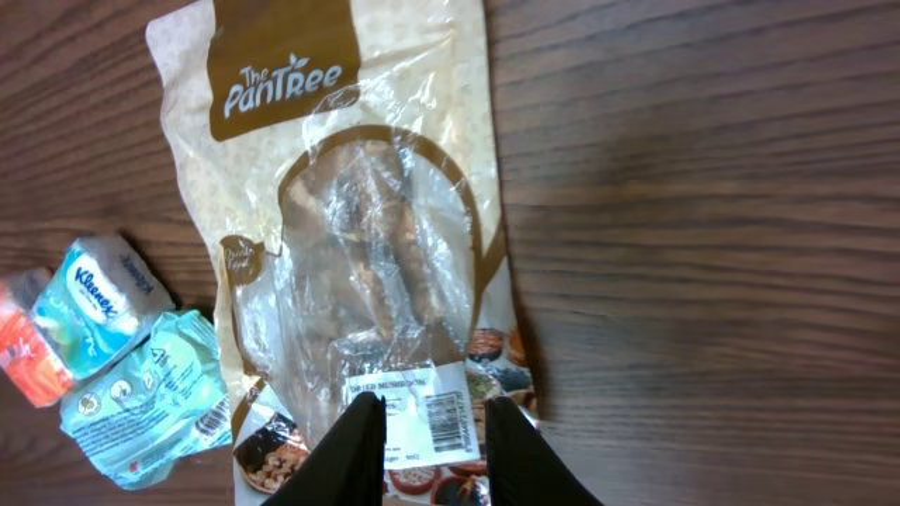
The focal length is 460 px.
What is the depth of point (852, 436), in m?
0.166
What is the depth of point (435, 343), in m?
0.177
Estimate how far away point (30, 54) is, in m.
0.232
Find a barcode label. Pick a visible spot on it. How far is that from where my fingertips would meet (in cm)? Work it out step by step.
Where the fingertips would meet: pixel (444, 418), depth ~ 9.5 cm
Barcode label: pixel (445, 405), depth ~ 17.6 cm
Ahead = object depth - fingertip depth = 17.6 - 9.5 = 8.1 cm
Right of the fingertips ~ 0.0 cm
Down from the fingertips ~ 2.5 cm
Distance = sqrt(ahead**2 + right**2 + down**2) = sqrt(8.1**2 + 0.0**2 + 2.5**2) = 8.5 cm
